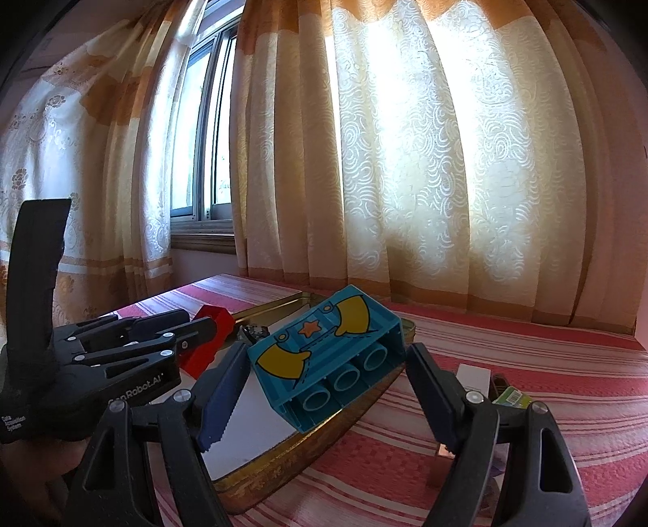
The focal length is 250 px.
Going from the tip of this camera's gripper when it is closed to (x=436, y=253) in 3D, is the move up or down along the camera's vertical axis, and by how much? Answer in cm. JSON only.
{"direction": "up", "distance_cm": 8.5}

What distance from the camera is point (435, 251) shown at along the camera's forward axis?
0.43m

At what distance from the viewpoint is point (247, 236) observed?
62.7 centimetres

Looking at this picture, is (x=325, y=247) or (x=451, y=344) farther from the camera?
(x=325, y=247)

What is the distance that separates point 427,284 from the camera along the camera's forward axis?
0.46 meters

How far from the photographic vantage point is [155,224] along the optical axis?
76.7 centimetres

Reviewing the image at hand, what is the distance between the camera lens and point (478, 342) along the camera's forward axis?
0.33 m

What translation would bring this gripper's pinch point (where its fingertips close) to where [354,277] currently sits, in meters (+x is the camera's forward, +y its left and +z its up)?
(0.389, -0.057, 0.042)

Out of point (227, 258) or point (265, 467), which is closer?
point (265, 467)

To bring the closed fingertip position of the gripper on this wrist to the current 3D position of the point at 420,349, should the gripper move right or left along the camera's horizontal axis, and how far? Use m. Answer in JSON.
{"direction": "right", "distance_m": 0.039}

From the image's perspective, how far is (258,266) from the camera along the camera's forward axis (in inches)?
25.16

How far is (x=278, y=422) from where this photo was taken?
19.7cm

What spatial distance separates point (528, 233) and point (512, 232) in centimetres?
3.3

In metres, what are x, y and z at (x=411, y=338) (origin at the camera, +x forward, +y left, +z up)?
(0.275, -0.099, -0.069)

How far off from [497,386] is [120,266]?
134.5 cm

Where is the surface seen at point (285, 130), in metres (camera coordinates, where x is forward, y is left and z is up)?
(0.477, 0.093, 0.331)

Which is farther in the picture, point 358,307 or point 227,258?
point 227,258

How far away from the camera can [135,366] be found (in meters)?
0.09

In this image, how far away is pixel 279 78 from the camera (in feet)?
1.44

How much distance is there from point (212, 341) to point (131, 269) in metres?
1.02

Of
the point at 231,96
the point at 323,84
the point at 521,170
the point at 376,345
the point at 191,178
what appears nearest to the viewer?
the point at 376,345

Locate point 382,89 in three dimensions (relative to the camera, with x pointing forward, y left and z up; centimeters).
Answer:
(40.1, -11.6, 39.8)

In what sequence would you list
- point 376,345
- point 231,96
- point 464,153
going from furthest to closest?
point 231,96 → point 464,153 → point 376,345

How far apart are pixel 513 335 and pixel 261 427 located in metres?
0.41

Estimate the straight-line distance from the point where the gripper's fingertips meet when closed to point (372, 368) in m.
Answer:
0.03

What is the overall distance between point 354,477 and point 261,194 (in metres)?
0.56

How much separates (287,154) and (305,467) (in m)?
0.55
